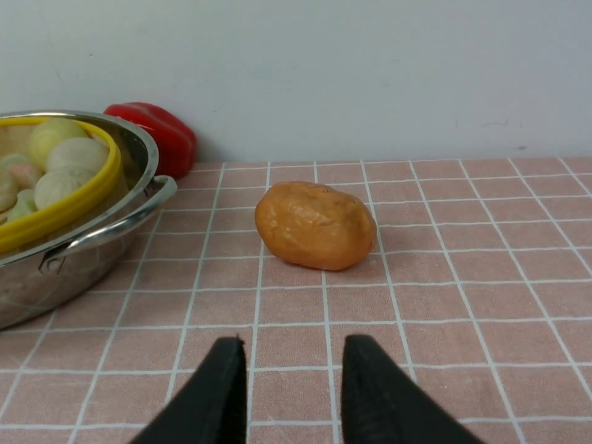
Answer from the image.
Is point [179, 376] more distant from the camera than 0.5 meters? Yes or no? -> No
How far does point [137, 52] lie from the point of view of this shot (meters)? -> About 0.528 meters.
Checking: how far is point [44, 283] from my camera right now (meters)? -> Maybe 0.340 meters.
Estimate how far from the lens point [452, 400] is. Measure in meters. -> About 0.309 meters from the camera.
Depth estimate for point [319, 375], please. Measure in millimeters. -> That's 326 millimeters.
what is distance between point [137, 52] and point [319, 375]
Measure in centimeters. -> About 36.1 centimeters, straight-line.
